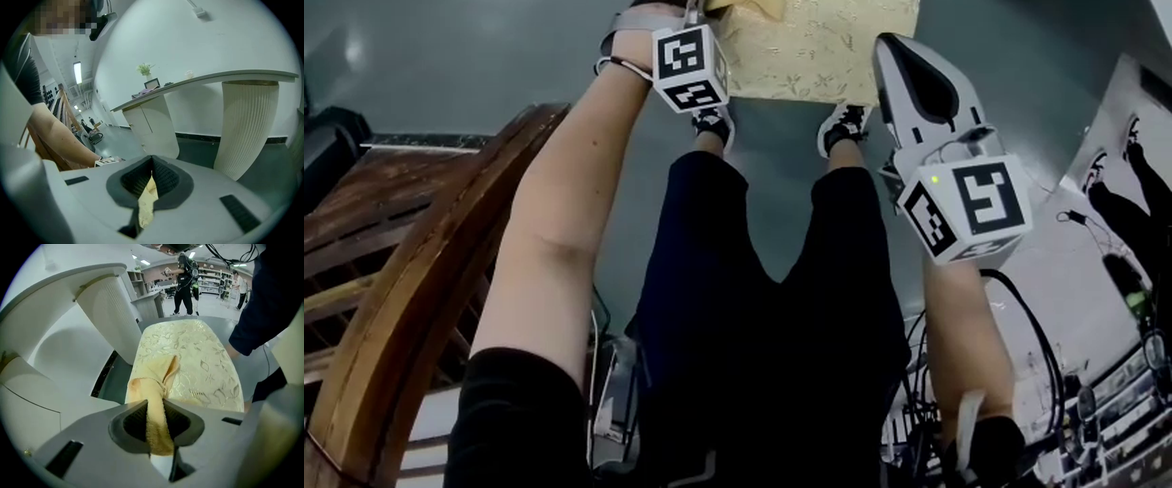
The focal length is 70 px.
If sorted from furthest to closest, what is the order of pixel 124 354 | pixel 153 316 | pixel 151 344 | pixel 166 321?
pixel 153 316
pixel 166 321
pixel 124 354
pixel 151 344

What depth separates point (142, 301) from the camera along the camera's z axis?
1.050 metres

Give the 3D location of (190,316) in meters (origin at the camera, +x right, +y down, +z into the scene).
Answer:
(0.634, -0.816, 0.994)

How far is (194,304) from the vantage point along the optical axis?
202.3cm

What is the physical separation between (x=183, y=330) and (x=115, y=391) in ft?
2.403

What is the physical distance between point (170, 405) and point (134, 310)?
5.269 ft

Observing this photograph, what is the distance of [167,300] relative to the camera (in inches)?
112.29

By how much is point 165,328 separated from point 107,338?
0.433 m

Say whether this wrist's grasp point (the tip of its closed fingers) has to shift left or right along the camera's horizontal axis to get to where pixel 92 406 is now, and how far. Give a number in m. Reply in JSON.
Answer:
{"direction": "left", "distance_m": 0.305}

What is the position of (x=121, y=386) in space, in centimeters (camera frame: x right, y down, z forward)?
(-30.9, 21.1, 65.0)

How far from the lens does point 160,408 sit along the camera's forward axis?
9.7 cm

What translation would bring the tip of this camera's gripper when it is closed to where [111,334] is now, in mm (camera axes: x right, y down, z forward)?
(-275, -249, 297)

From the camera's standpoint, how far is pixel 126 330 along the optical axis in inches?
17.19

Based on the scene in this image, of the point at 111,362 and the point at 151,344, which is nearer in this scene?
the point at 151,344

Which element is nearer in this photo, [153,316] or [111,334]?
[111,334]

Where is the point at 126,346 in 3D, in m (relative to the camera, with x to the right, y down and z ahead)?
(-0.197, -0.139, 0.517)

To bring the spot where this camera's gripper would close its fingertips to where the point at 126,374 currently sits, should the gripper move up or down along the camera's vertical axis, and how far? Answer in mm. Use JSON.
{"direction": "down", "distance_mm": 51}

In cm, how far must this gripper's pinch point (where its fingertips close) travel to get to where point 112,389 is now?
72.1

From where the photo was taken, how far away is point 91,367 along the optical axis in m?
0.591

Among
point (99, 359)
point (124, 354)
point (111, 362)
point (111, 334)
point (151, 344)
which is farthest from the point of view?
point (111, 362)

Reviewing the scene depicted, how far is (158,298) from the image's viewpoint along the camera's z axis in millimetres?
1349

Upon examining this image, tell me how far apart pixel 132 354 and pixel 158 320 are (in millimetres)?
942

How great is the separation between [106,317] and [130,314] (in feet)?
0.572

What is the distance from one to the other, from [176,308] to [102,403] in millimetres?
2196

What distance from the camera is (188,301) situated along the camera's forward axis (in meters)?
1.127

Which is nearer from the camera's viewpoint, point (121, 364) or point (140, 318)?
point (121, 364)

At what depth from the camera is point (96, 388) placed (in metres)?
0.644
